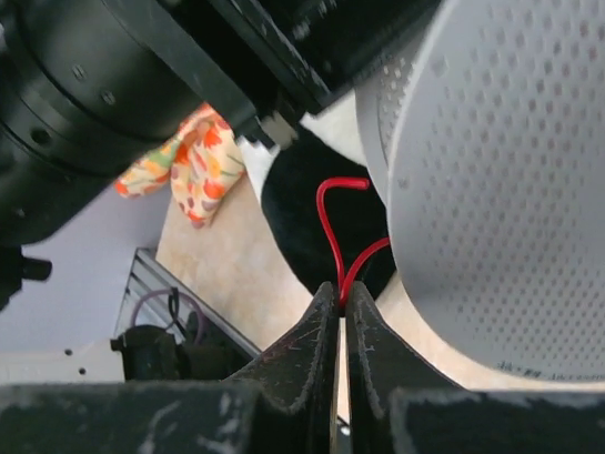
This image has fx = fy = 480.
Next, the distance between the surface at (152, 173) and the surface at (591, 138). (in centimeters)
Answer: I get 65.5 cm.
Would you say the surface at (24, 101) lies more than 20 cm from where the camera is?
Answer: no
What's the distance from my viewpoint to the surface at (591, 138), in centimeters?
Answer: It's 11.2 cm away.
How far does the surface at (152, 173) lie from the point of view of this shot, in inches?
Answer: 27.6 in from the camera.
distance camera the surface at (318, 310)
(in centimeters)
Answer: I'd estimate 11.3 cm.
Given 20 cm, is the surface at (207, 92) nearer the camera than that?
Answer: yes
